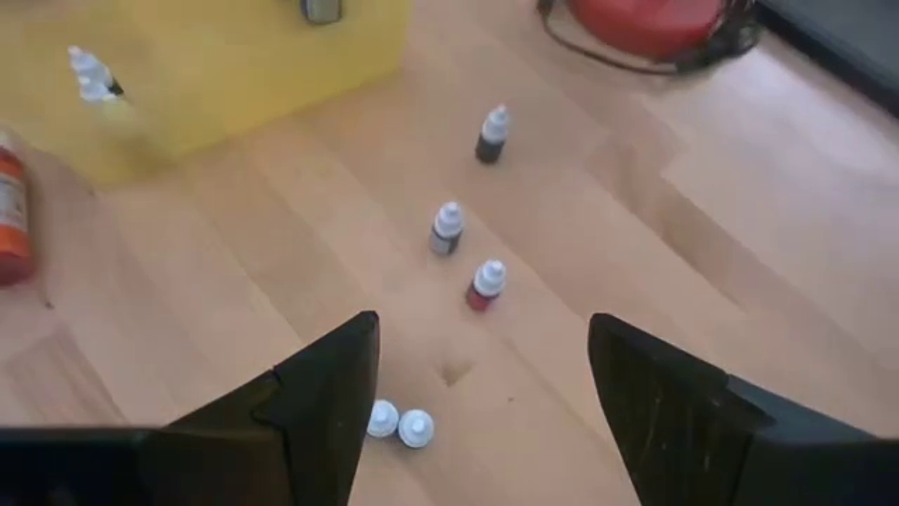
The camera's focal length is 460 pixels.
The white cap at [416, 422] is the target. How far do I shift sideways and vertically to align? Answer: Left 2.6 cm; down 9.9 cm.
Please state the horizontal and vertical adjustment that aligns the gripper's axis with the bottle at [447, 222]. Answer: Left 1.1 cm; down 2.4 cm.
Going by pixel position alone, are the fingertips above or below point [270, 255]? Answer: Below.
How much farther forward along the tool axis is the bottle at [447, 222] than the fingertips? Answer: 16.5 cm.
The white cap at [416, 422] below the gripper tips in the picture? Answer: Yes.
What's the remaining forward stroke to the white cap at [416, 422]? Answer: 8.1 cm.
